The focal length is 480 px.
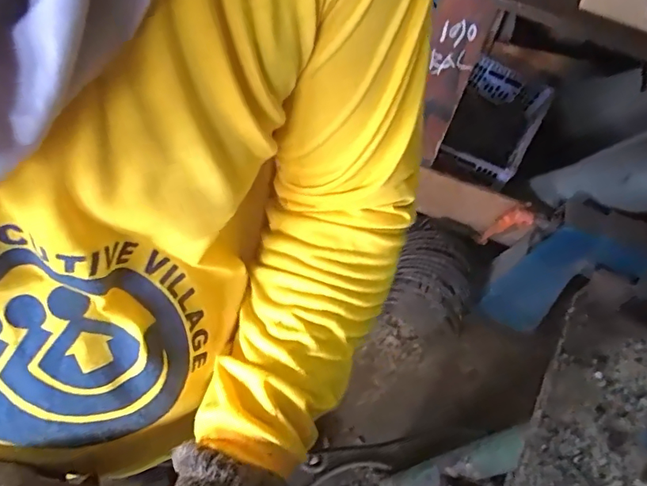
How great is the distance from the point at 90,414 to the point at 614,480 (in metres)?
0.385

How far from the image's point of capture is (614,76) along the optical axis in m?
1.522

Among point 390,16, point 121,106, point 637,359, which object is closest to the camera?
point 121,106

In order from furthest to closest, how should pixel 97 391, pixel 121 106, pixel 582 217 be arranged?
pixel 582 217 > pixel 97 391 > pixel 121 106

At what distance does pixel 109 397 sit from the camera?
0.903 feet

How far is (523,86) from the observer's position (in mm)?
1568

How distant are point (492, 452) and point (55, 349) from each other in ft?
1.882

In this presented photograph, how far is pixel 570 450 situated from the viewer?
39.8 cm

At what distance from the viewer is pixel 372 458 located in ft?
4.043

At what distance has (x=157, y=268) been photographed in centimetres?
26.3

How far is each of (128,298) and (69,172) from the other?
0.336ft

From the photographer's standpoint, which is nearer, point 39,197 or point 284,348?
point 39,197

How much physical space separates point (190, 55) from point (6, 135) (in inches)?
2.78

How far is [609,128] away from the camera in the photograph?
5.097 ft

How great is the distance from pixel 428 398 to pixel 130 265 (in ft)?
3.842

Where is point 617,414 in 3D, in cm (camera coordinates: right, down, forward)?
(23.9, 14.0, 42.1)

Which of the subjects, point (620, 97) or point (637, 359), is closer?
point (637, 359)

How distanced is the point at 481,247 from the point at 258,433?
4.350 ft

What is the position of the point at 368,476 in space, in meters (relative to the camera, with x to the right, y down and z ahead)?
(0.107, 0.575, 1.212)

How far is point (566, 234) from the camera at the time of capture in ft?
3.944

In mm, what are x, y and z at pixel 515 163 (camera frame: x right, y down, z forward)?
(560, -233, 1470)

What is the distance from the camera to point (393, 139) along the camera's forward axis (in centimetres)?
27.7

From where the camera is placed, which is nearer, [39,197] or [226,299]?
[39,197]
